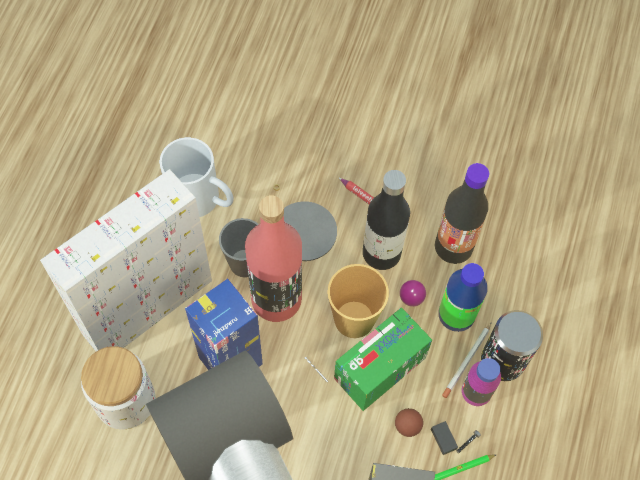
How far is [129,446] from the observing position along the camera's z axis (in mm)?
1410

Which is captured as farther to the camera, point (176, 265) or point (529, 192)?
point (529, 192)

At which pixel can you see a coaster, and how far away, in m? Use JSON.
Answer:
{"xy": [312, 228], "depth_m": 1.556}

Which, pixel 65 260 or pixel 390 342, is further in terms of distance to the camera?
pixel 390 342

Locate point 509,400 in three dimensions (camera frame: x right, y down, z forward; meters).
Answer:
(0.273, 0.231, 1.448)

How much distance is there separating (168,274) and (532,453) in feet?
1.863

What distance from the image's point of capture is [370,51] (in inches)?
67.11

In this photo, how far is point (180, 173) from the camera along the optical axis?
1.578 meters

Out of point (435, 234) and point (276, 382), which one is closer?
point (276, 382)

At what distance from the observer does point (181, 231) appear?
51.89 inches

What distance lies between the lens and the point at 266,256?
1.308 meters

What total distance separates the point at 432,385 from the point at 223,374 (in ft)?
1.734

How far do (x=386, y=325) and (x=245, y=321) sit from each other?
226mm

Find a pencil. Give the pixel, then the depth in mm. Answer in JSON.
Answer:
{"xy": [466, 361], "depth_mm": 1464}

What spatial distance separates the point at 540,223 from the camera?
5.155 feet

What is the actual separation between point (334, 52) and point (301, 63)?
6.0cm

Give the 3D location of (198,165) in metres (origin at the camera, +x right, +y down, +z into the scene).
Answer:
(-0.189, -0.116, 1.566)

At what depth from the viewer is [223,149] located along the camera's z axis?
1618 millimetres

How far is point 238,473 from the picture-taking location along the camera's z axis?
0.967 meters
